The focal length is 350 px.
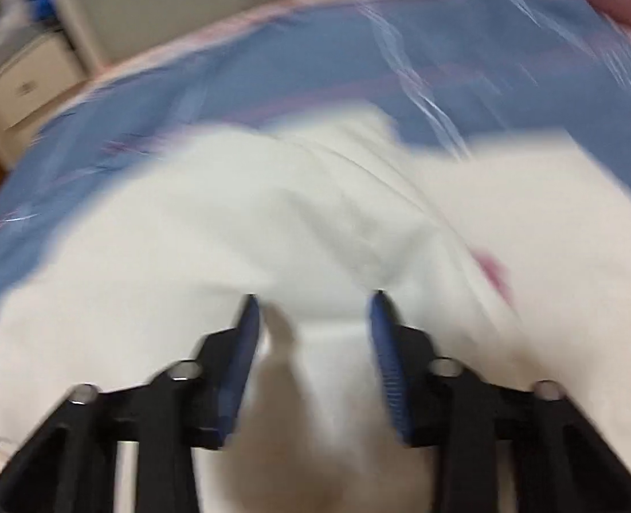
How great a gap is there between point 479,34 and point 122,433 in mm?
541

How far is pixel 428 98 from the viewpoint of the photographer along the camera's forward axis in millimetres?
326

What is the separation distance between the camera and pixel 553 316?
146 millimetres

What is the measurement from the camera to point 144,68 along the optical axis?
62.2 centimetres

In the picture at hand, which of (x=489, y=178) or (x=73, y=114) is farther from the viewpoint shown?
(x=73, y=114)

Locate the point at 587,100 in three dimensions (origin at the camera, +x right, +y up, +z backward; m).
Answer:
(0.292, 0.156, -0.266)

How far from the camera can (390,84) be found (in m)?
0.354

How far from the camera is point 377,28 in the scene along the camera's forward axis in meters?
0.446

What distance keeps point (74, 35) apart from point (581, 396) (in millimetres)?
1169

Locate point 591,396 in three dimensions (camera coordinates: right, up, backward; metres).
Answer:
(0.132, -0.073, -0.122)

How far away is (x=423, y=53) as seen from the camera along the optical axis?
1.250 ft

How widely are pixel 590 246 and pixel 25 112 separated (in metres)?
1.399

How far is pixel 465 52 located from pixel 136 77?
62.3cm

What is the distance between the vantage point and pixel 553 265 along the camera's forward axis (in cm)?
15.6

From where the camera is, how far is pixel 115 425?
0.069 metres

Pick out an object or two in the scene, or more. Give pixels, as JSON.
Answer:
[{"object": "white garment", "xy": [266, 230]}]

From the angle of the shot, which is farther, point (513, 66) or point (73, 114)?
point (73, 114)

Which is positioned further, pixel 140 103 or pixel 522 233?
pixel 140 103
